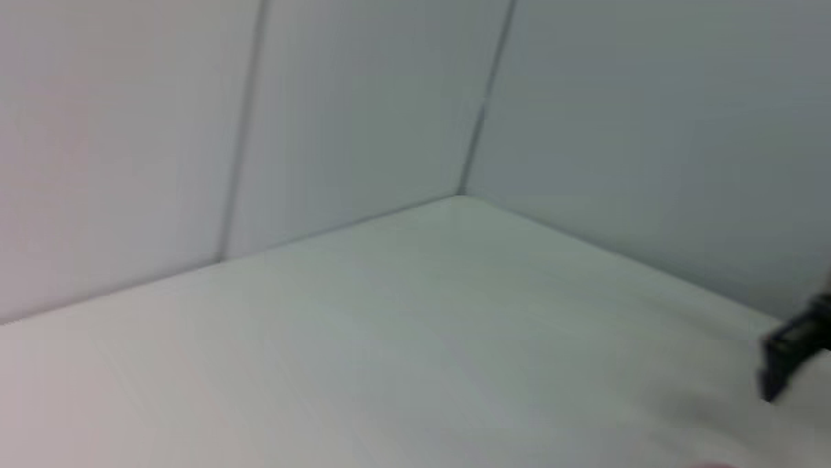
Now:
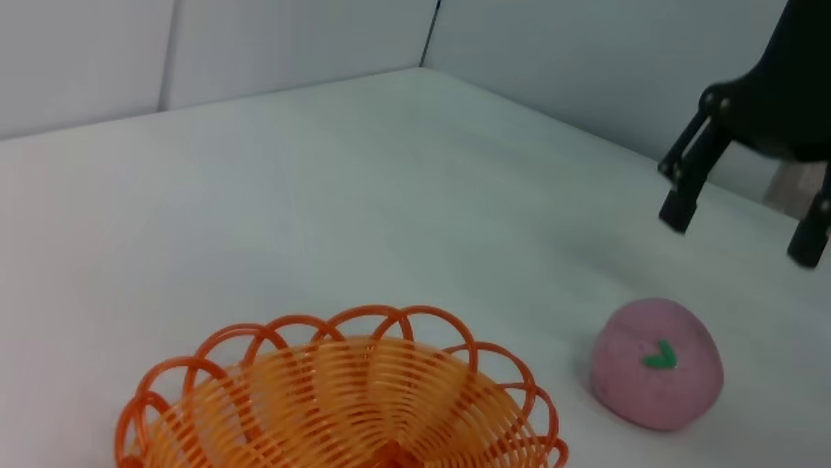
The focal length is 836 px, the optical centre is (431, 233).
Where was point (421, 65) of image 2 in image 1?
[460, 192]
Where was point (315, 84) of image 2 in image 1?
[362, 218]
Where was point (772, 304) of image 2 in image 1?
[829, 448]
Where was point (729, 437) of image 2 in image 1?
out of view
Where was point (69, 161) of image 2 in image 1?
[135, 319]
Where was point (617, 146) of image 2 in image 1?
[658, 270]
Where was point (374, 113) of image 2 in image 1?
[420, 246]
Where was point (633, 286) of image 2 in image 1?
[687, 433]
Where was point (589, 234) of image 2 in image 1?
[639, 374]
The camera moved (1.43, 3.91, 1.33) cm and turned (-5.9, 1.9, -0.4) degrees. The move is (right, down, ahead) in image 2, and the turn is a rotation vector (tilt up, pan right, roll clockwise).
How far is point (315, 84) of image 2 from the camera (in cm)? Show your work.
Same point in image 1: (362, 218)
Lens distortion: small
Without the rotation = (362, 218) rotated by (5.9, -1.9, 0.4) degrees = (334, 131)
Shift in y = 131 - 84 = 47 px
Pixels from centre = 131 - 233 = -102 px
Depth = (focal length * move down - pixels from centre * move ahead) / shift = (836 * 3.91 - (-102) * 1.33) / 47 = (3268.76 - (-135.66)) / 47 = 3404.42 / 47 = 72.4 cm
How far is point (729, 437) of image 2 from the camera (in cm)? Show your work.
Same point in image 1: out of view, so can't triangulate
Depth ~ 42.2 cm
